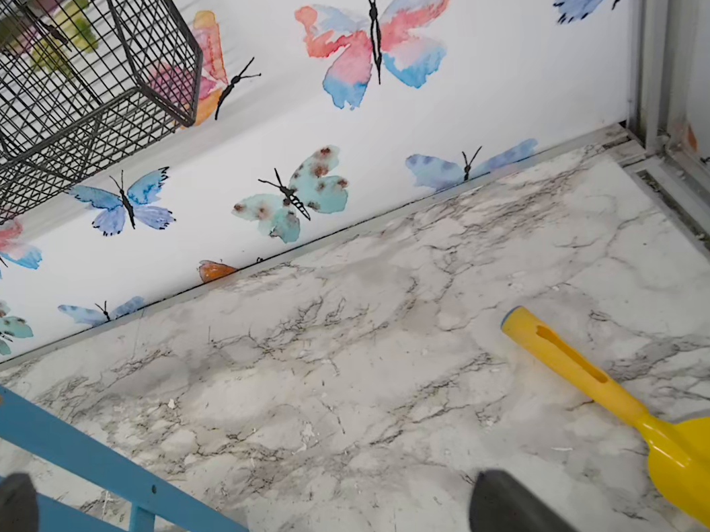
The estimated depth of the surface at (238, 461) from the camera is 44 centimetres.
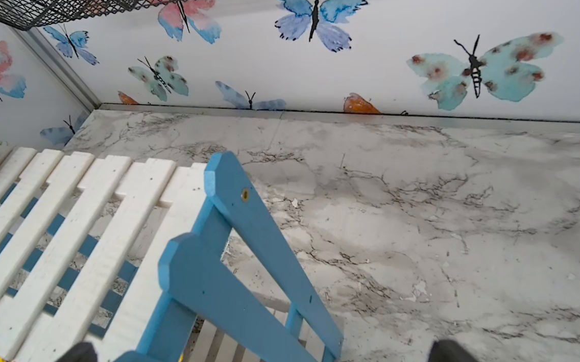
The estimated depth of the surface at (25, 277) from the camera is 17 centimetres.
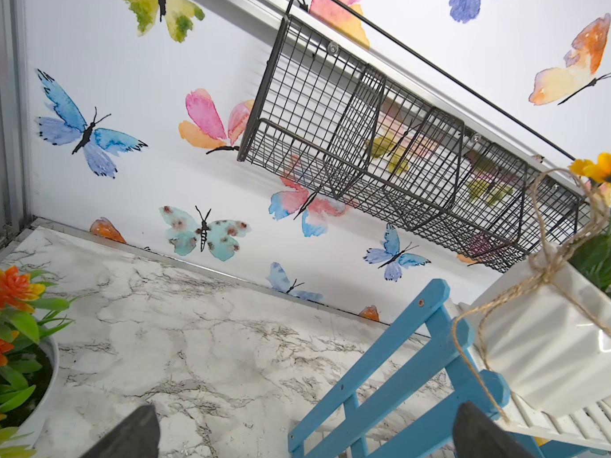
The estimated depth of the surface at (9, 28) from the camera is 35 centimetres.
